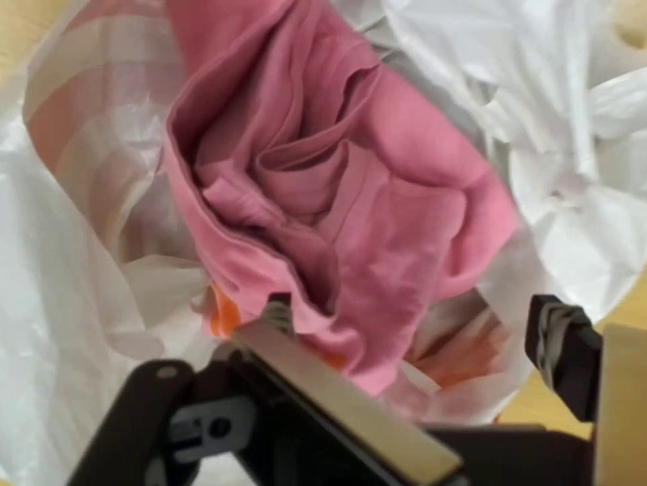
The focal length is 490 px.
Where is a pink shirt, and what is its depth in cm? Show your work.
Location: (398, 223)
Opposite edges: (182, 58), (431, 304)
Size in pixels = sqrt((431 - 182)^2 + (304 - 58)^2) = 350 px
Actual size: about 17.7 cm
Depth = focal length * actual size / size in pixels = 490 * 17.7 / 350 = 24.8 cm
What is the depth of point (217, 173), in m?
0.213
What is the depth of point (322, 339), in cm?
23.0
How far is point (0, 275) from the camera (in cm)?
17.8
